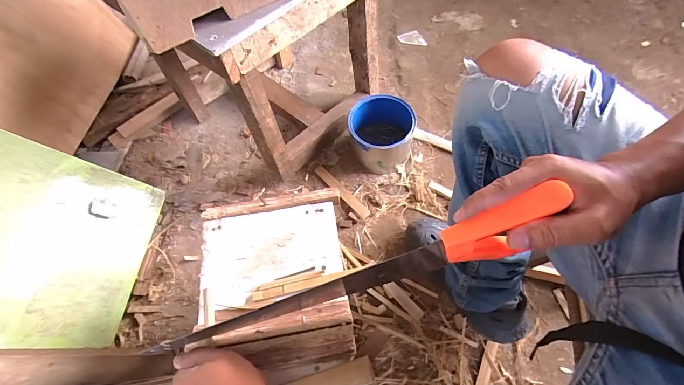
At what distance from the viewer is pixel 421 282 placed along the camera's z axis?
68.1 centimetres

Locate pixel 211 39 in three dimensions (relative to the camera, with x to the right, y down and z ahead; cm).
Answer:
(-18.6, -21.7, 45.5)

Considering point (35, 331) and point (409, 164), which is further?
point (409, 164)

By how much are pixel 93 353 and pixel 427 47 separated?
1108mm

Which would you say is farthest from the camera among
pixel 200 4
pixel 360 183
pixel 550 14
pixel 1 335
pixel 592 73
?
pixel 550 14

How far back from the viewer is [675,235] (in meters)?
0.31

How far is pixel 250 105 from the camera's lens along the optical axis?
0.58 metres

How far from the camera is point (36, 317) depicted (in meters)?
0.51

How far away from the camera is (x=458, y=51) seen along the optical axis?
1.01 metres

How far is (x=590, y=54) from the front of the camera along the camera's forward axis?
1.03m

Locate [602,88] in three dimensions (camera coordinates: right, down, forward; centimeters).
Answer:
(30.5, -12.1, 37.5)

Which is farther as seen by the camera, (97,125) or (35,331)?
(97,125)

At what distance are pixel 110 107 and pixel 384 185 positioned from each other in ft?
2.58

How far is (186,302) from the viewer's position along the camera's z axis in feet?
2.22

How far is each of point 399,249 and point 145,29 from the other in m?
0.59

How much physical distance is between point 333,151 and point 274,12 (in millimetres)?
400

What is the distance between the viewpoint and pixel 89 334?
1.824 ft

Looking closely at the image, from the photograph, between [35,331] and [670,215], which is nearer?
[670,215]

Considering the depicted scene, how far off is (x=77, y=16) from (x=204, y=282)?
0.95 meters

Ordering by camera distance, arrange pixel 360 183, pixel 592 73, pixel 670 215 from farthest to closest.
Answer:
pixel 360 183, pixel 592 73, pixel 670 215

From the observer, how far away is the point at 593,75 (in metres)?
0.39

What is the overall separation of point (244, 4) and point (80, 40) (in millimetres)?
710

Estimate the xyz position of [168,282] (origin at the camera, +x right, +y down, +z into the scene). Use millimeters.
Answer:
(-372, 193, 692)
